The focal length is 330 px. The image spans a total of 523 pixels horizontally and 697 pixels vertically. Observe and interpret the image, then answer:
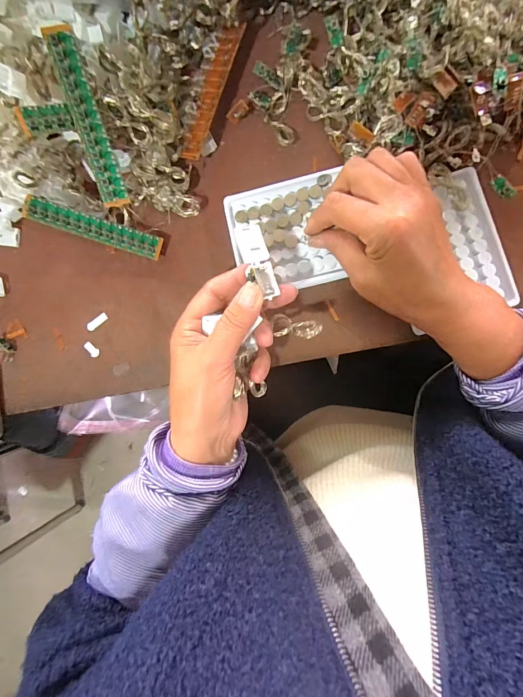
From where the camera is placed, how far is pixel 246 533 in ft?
0.748

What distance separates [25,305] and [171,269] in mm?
160

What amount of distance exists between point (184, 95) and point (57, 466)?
49.12 inches

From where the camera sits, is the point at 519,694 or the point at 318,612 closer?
the point at 519,694

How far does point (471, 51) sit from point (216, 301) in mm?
276

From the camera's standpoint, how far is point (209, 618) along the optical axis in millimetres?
186

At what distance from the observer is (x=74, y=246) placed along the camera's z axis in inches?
13.06

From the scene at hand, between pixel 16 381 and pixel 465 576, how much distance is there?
0.415 metres

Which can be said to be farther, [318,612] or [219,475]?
[219,475]

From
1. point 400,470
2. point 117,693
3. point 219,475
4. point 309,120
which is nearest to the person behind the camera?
point 117,693

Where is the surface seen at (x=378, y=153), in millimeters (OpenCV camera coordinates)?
(88, -147, 248)

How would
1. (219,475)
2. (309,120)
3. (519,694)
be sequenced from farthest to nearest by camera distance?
(309,120)
(219,475)
(519,694)

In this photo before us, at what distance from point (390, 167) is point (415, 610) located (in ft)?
0.931

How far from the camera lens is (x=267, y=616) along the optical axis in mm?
188

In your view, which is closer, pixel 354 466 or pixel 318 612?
pixel 318 612

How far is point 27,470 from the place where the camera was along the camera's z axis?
114.6 centimetres

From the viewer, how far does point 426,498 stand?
23.6cm

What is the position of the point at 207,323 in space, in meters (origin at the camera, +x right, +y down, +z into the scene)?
(-0.042, -0.020, 0.254)

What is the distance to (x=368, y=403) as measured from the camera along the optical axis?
1.720 ft

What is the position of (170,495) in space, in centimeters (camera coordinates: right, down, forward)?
(-6.8, 11.1, 24.8)

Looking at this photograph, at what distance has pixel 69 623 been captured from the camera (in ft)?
0.867

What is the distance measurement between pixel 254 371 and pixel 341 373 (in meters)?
0.310

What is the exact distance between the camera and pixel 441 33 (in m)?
0.263
